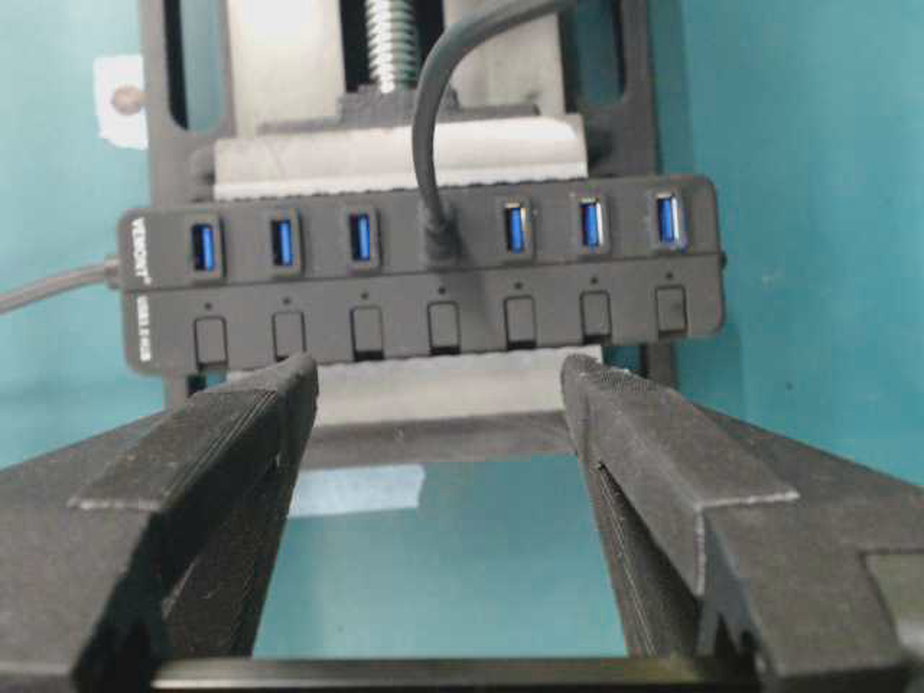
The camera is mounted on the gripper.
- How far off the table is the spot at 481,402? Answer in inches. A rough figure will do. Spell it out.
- two inches
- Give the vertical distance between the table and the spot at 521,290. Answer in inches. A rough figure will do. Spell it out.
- two inches
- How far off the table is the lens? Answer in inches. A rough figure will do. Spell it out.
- twelve inches
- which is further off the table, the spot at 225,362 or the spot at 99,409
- the spot at 225,362
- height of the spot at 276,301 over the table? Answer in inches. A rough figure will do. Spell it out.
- two inches
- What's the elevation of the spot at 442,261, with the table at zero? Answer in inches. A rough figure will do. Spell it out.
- two inches
